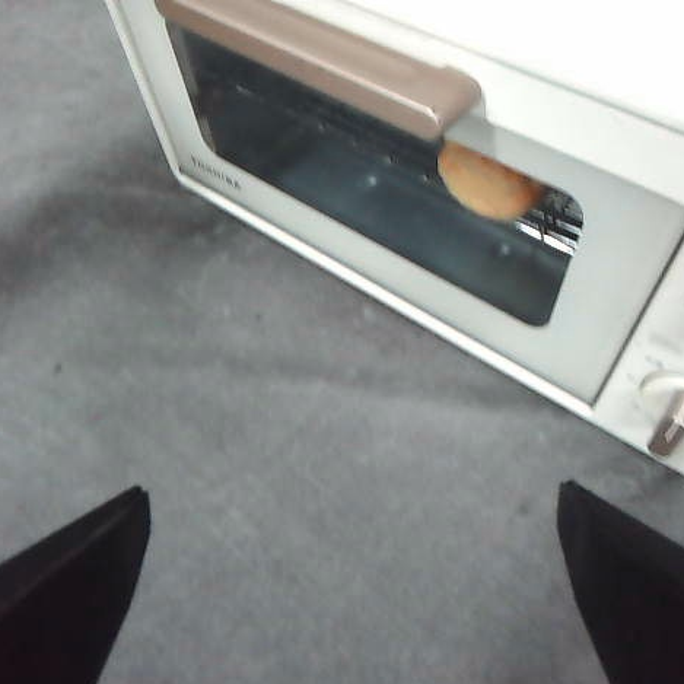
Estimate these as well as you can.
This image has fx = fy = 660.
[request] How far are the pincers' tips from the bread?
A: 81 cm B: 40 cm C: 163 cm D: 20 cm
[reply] D
